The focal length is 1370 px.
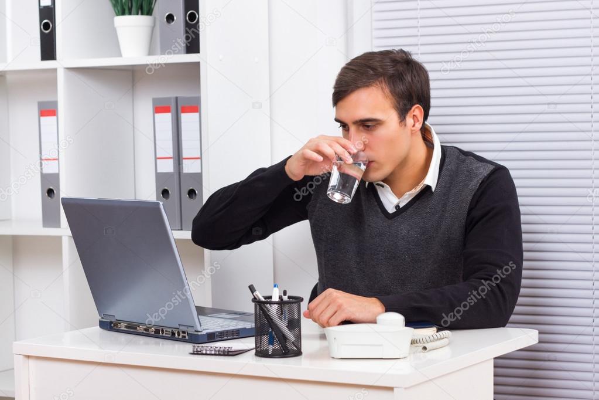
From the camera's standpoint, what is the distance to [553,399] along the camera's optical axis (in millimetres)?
4247

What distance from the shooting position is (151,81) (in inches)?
197

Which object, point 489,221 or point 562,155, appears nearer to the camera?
point 489,221

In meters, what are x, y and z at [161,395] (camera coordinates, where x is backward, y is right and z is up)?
(-2.65, -0.27, -0.38)

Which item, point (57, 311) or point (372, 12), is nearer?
point (372, 12)

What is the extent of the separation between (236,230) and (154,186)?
1102 mm

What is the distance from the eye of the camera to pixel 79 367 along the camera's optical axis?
2.82 metres

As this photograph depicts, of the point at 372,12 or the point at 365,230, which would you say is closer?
the point at 365,230

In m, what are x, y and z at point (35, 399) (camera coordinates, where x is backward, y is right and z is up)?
(-2.94, -0.57, -0.43)

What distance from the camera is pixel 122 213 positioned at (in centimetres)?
277

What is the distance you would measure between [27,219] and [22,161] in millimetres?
222

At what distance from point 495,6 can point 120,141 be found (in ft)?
4.90

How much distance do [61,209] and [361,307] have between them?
6.55 ft

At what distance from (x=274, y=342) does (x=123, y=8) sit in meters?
2.35

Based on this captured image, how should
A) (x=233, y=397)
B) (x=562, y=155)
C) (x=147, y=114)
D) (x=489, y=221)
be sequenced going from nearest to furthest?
(x=233, y=397)
(x=489, y=221)
(x=562, y=155)
(x=147, y=114)

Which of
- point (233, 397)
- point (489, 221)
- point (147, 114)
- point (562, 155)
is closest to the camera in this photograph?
point (233, 397)

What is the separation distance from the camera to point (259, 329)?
2523 millimetres

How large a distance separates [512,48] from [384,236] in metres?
0.92

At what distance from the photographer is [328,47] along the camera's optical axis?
4415 mm

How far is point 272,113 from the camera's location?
450 cm

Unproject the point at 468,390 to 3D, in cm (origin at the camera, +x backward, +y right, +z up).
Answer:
(-253, 31, -35)

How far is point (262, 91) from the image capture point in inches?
173

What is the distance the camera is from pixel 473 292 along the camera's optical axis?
306 centimetres
